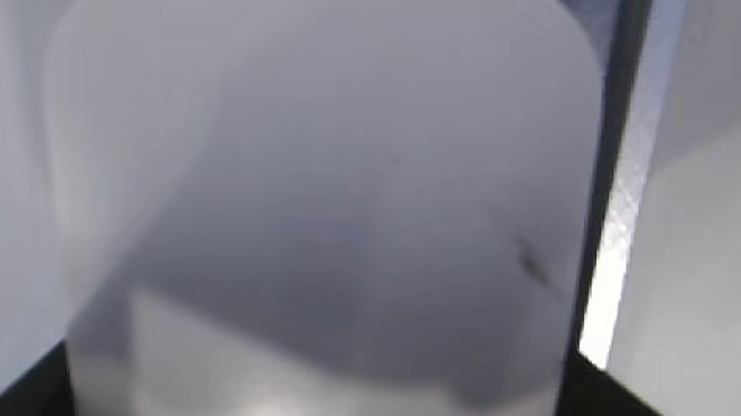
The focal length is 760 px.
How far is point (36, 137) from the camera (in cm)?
12.0
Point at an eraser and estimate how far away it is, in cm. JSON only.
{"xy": [327, 225], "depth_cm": 8.9}
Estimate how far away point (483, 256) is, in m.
0.090
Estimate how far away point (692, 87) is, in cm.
12.1
